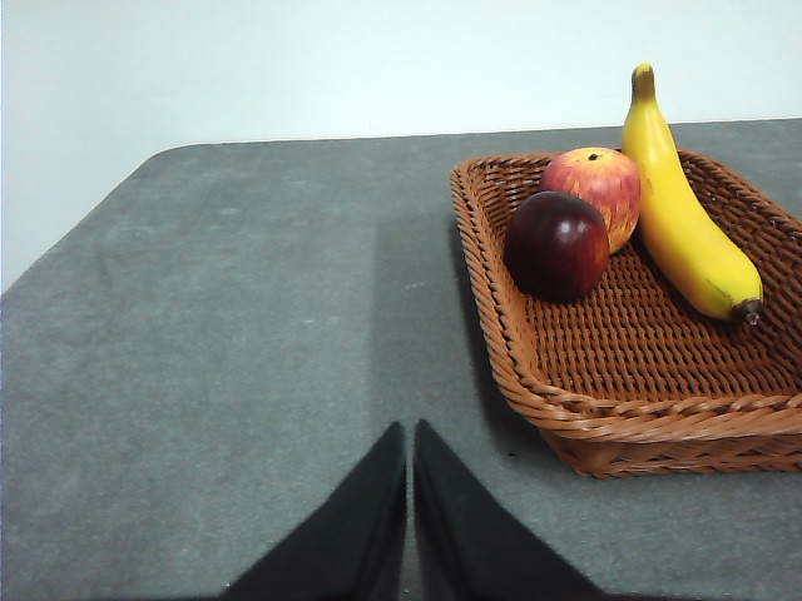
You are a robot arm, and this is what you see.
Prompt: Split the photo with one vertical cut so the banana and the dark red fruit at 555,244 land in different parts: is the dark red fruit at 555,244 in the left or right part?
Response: Left

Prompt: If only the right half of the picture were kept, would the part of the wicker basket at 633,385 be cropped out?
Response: No

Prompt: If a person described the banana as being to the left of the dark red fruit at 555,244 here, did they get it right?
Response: No

